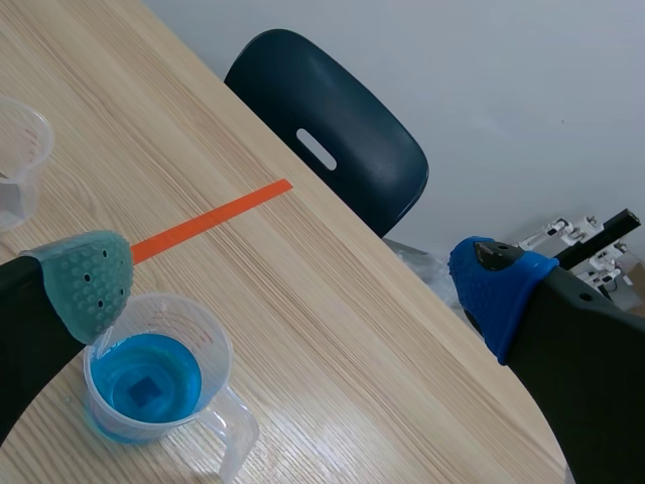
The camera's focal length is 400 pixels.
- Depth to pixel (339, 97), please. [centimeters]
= 72.6
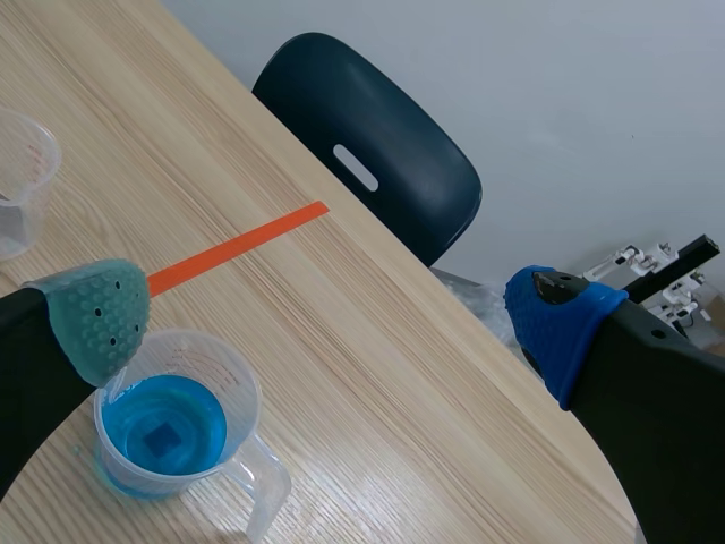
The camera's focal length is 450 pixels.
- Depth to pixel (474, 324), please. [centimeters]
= 58.3
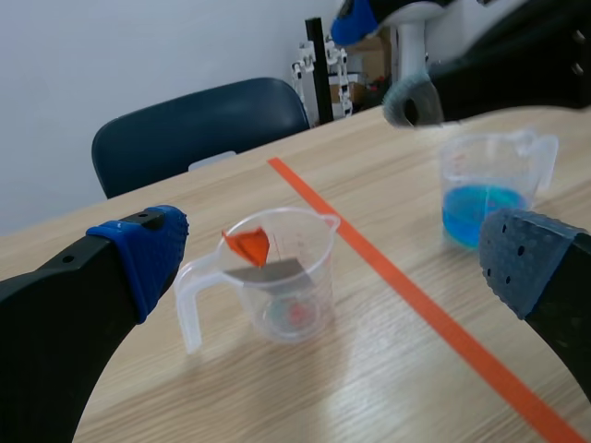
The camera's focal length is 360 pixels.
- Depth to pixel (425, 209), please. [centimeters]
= 42.6
